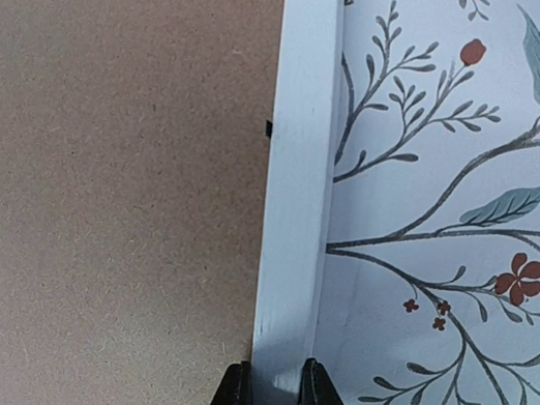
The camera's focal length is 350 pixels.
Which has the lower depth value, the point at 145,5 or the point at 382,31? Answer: The point at 382,31
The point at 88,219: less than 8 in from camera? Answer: Yep
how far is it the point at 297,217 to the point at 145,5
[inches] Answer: 3.8 in
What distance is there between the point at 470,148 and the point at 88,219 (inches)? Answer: 5.2 in
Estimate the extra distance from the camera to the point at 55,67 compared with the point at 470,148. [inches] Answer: 1.5 in
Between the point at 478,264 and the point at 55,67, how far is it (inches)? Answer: 6.9 in
